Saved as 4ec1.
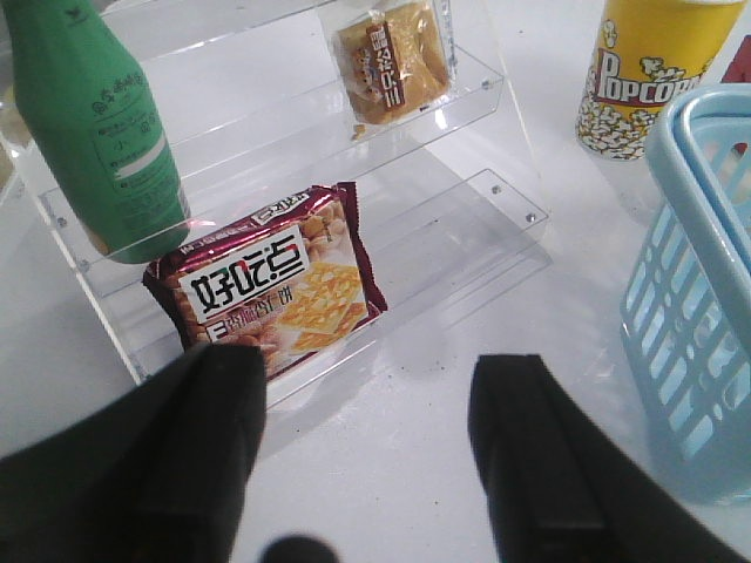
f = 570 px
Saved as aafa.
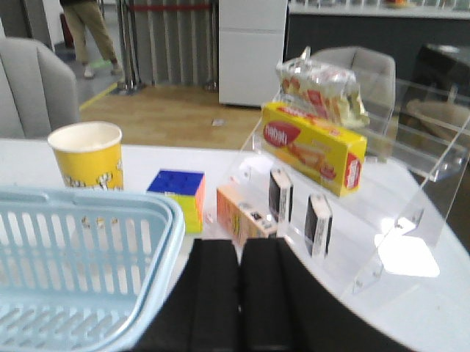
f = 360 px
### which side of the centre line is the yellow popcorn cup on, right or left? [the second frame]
left

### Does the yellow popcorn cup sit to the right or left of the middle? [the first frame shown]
right

